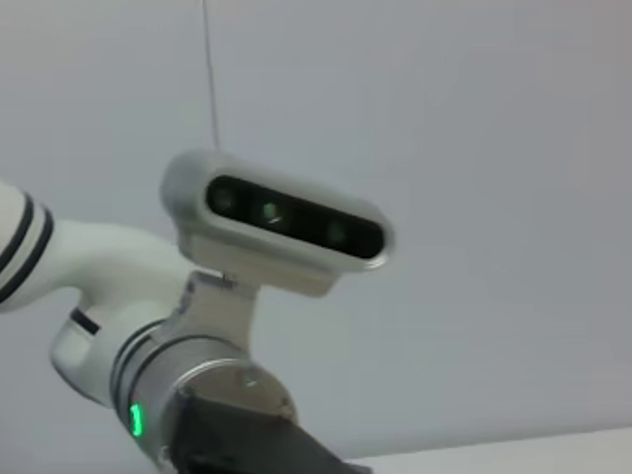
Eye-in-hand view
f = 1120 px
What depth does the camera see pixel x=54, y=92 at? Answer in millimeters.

approx. 845 millimeters

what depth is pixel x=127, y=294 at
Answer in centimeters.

approx. 54.7 centimeters

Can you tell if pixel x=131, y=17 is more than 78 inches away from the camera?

nope

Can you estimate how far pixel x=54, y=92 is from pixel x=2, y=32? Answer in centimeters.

approx. 5.7 centimeters

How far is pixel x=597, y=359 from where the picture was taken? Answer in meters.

approx. 0.944 meters

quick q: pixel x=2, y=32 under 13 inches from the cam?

nope

